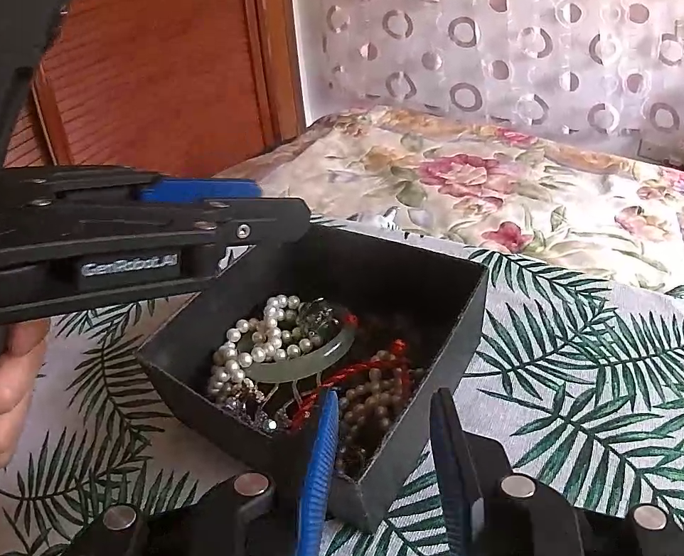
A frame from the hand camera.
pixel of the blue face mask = Blue face mask not found
measured distance the surface at (x=513, y=266) to the palm-leaf cloth at (x=634, y=382) = 0.12 m
estimated depth of the surface at (x=360, y=454) = 0.17 m
